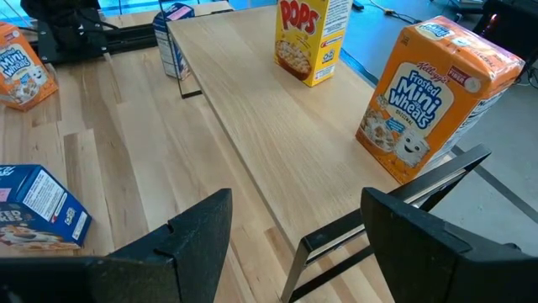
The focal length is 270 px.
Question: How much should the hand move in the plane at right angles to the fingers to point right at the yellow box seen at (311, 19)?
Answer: That's 28 mm right and 85 mm up.

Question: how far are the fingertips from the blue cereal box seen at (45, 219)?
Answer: The gap is 299 mm.

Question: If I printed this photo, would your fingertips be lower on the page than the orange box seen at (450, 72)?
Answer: Yes.

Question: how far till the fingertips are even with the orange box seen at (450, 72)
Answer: 93 mm more.

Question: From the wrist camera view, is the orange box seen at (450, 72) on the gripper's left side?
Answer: No.

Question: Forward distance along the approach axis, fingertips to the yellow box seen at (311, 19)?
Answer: Estimated 217 mm.

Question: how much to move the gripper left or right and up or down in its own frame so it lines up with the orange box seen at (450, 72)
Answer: The gripper should go 108 mm right and 42 mm up.

